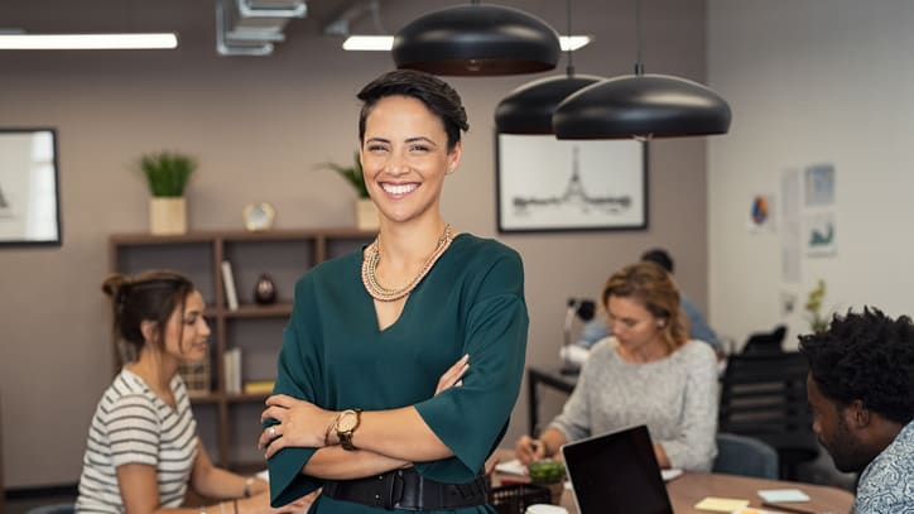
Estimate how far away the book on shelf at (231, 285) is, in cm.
701.2
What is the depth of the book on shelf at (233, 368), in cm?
705.1
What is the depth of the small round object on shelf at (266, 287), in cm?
710.2
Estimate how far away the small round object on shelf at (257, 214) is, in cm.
718.0
